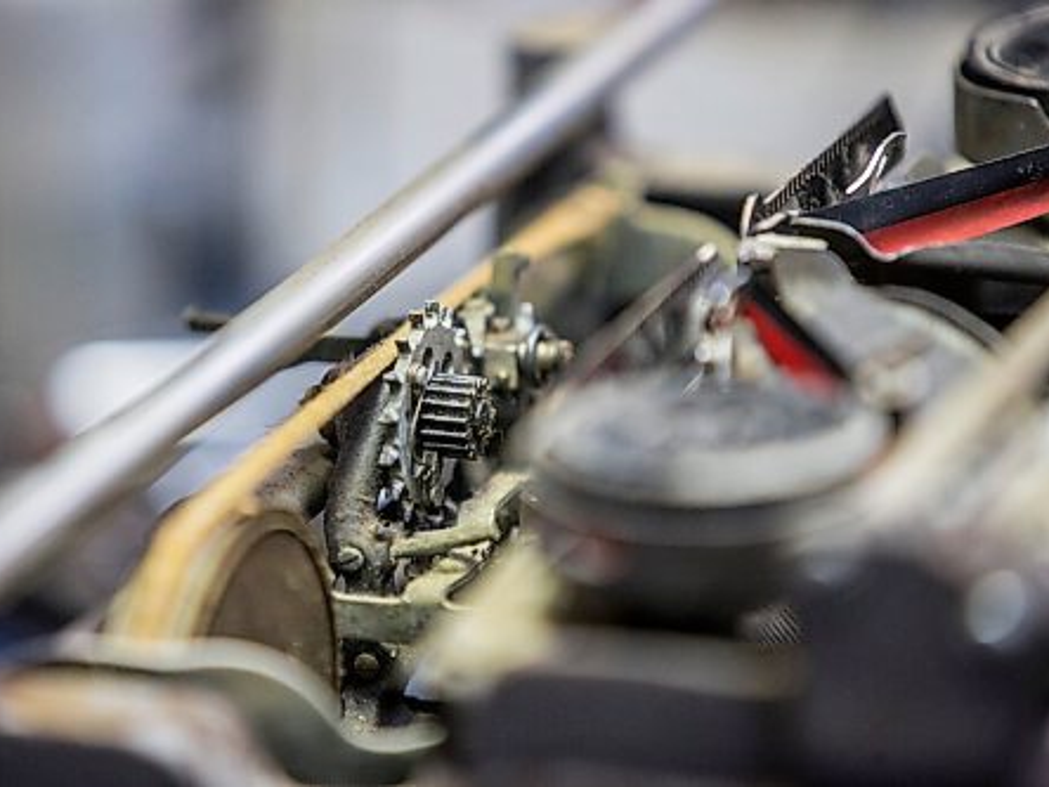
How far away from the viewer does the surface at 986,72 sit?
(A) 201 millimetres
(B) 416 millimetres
(B)

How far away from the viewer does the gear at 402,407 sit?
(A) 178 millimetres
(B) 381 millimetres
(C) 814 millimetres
(B)

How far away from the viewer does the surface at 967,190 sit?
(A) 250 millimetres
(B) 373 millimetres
(B)

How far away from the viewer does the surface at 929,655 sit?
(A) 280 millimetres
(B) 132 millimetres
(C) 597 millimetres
(A)

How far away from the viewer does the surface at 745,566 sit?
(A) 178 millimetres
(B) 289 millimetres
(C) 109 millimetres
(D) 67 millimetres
(B)

